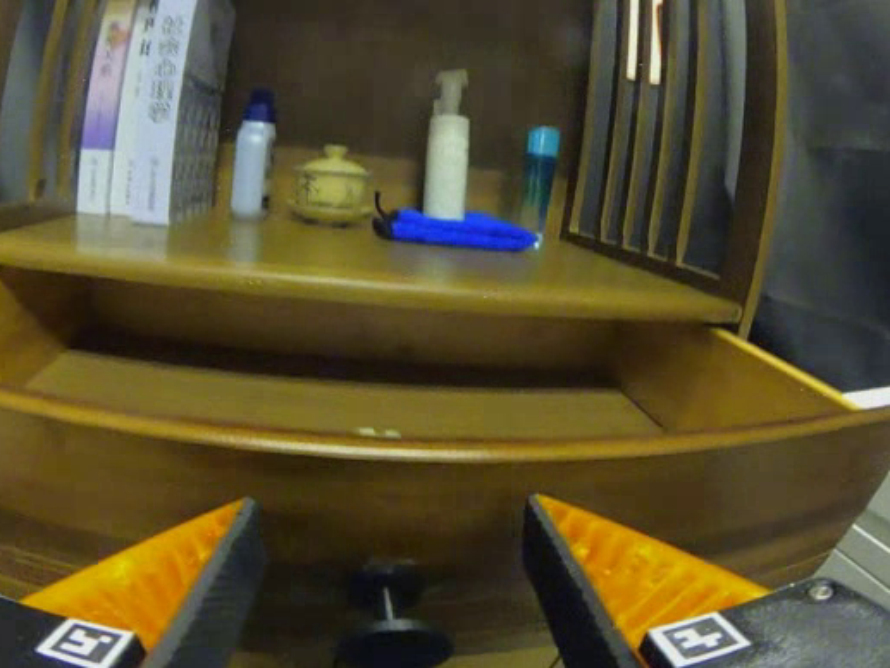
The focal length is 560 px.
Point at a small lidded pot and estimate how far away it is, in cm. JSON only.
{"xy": [331, 188], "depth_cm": 52.7}
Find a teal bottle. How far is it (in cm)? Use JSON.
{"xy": [539, 171], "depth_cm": 58.1}
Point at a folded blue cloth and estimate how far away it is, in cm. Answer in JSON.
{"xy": [460, 229], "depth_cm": 50.9}
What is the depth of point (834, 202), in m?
0.901
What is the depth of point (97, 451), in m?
0.145
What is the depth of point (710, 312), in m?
0.353
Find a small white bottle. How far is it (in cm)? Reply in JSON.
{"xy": [253, 159], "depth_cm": 50.6}
